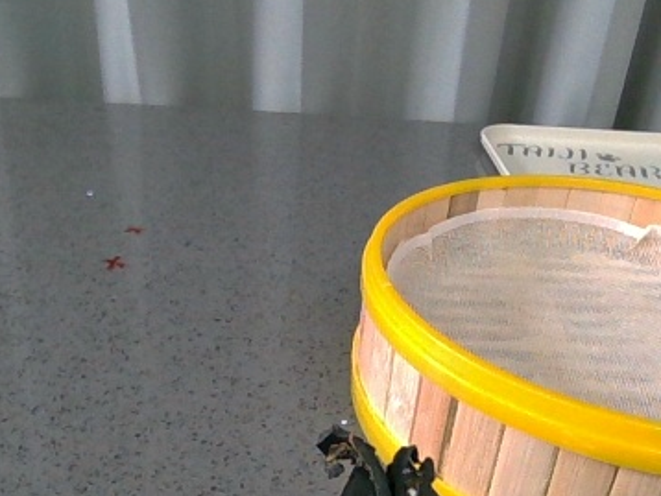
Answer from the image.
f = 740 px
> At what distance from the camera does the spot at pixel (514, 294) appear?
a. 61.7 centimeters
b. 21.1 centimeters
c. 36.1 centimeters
c
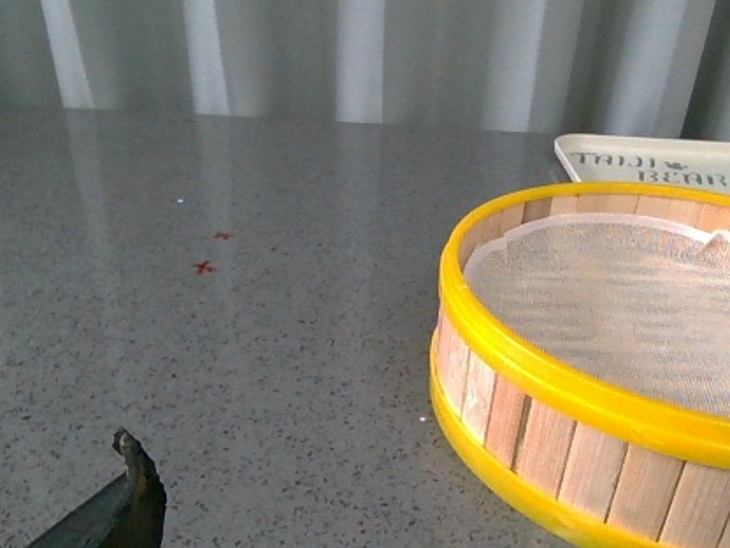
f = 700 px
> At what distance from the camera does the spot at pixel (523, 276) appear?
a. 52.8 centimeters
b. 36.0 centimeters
b
